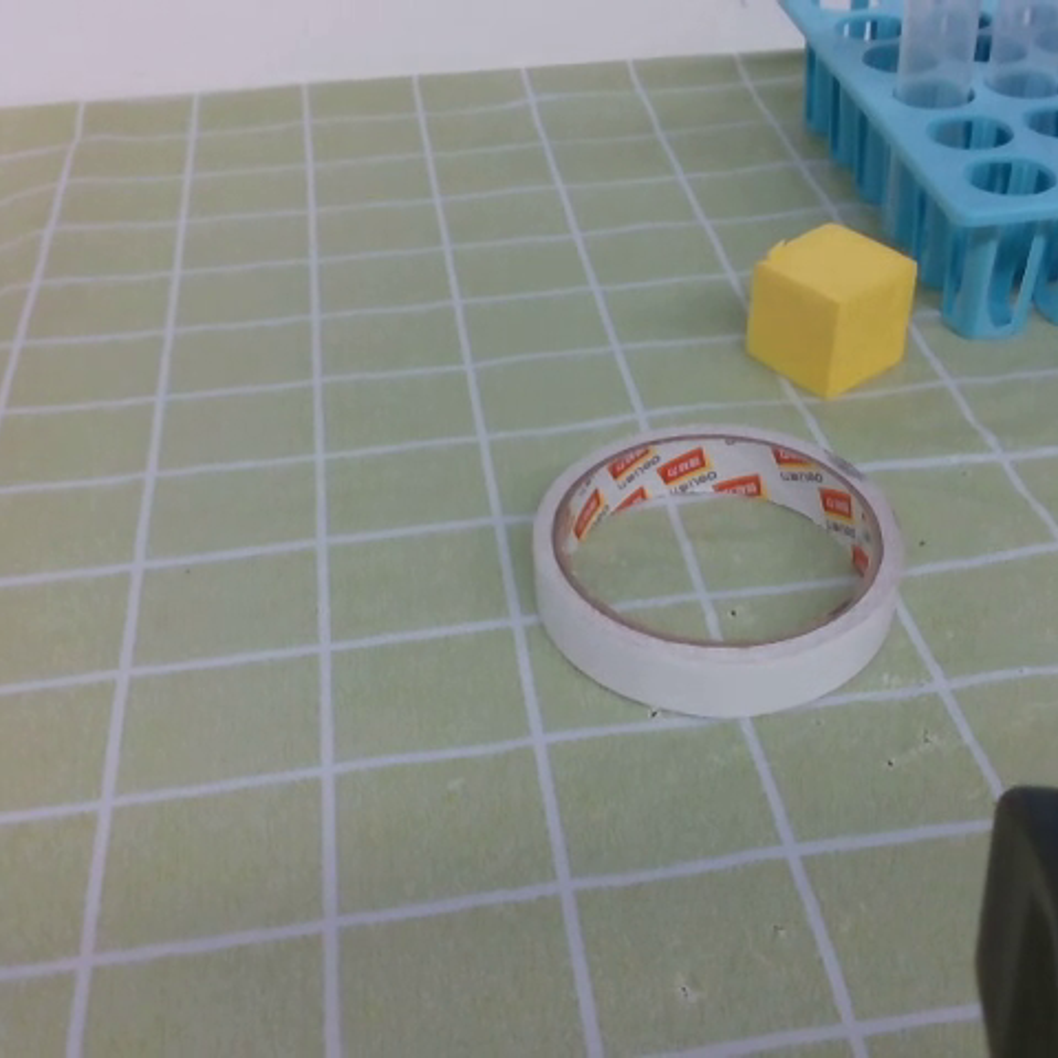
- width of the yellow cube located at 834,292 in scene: 6 cm.
